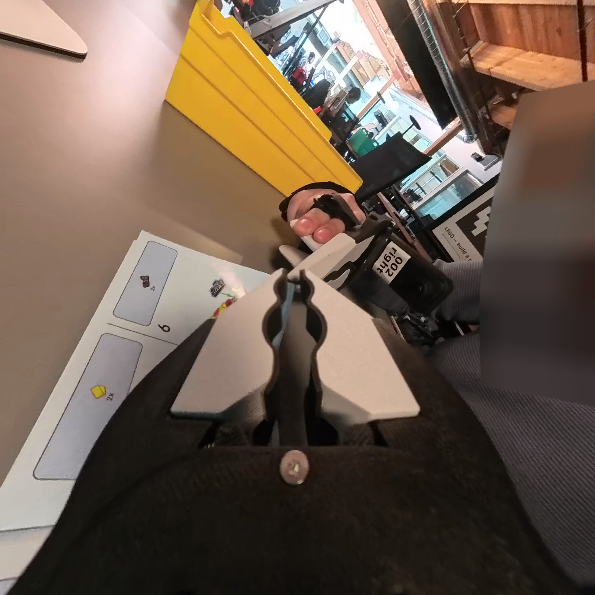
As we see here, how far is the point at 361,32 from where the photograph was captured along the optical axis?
4817 millimetres

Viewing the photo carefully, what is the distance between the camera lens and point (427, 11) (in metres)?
4.168

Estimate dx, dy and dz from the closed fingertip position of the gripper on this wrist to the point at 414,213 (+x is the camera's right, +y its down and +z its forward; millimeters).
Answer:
(1944, -1369, 3985)

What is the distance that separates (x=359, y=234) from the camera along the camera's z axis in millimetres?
196

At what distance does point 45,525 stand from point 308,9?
1.155 m

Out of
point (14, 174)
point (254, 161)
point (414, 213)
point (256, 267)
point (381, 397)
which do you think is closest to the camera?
point (381, 397)

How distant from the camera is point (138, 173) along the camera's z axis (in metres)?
0.196

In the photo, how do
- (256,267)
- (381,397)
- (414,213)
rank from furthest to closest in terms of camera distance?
1. (414,213)
2. (256,267)
3. (381,397)

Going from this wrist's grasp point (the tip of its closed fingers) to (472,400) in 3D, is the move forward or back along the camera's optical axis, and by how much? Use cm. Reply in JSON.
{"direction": "forward", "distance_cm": 16.3}

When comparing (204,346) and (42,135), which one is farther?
(42,135)

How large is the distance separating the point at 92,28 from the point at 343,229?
35.8cm

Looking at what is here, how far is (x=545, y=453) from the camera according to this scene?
0.247 meters

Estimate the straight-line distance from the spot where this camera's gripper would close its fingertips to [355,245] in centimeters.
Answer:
6.7

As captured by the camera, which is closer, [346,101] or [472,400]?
[472,400]

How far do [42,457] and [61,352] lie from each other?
3.9 cm

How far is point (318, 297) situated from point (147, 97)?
0.323 m

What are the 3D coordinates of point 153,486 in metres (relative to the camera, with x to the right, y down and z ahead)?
(-0.027, 0.036, 0.047)

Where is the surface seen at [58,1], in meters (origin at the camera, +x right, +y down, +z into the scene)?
(-0.241, -0.299, 0.252)

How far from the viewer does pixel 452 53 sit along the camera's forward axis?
466.5 cm

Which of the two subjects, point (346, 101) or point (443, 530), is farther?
point (346, 101)

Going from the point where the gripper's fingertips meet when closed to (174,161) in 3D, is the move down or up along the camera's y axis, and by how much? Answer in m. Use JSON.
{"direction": "up", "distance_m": 0.116}

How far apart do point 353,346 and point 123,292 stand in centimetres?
12.2

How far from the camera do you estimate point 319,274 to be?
0.178 metres

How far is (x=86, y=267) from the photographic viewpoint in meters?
0.129

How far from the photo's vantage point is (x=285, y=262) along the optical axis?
28.9 centimetres

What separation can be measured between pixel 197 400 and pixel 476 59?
700.5 centimetres

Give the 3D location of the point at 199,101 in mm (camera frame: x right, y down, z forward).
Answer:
(-117, -235, 299)
